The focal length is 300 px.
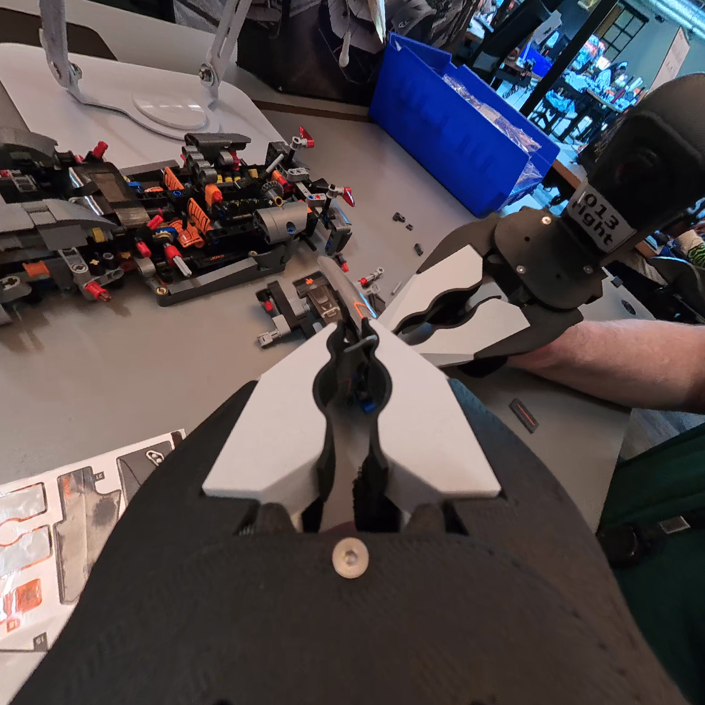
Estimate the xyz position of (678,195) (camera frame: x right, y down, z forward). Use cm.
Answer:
(13.5, -6.5, 12.2)

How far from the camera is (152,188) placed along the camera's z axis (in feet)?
0.71

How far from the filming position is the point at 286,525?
5.7 centimetres

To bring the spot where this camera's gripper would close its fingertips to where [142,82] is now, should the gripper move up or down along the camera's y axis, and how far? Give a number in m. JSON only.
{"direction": "up", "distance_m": 0.257}

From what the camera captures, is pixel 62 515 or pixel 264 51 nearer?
pixel 62 515

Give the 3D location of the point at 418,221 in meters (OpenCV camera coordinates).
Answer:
(0.088, -0.176, 0.398)

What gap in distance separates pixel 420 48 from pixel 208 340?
621 millimetres

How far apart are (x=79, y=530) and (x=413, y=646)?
163 mm

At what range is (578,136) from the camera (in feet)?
14.54

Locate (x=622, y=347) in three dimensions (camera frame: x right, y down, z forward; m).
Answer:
(0.264, -0.004, 0.288)

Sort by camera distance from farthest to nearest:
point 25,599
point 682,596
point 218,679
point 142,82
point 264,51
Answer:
point 264,51, point 142,82, point 682,596, point 25,599, point 218,679

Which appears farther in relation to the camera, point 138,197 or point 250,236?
point 250,236

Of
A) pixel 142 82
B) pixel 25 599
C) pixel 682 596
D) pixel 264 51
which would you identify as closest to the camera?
pixel 25 599

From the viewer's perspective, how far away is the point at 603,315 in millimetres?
492

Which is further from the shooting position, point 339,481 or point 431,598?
point 339,481

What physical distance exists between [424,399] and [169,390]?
15.6 cm

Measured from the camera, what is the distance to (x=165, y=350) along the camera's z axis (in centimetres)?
18.5

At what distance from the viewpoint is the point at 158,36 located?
36.6 cm

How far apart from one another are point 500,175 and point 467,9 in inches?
13.53

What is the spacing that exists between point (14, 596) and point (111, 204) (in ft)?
0.62

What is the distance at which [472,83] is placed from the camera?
556mm

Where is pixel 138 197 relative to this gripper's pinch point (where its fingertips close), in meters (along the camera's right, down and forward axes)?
(-0.139, -0.086, 0.041)

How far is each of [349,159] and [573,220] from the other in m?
0.32

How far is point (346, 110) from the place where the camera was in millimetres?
486

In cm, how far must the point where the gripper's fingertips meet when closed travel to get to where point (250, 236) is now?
13.7

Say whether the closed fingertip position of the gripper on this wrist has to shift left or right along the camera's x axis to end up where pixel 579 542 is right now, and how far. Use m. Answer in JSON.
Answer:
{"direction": "right", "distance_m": 0.042}

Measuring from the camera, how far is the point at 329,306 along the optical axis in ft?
0.67
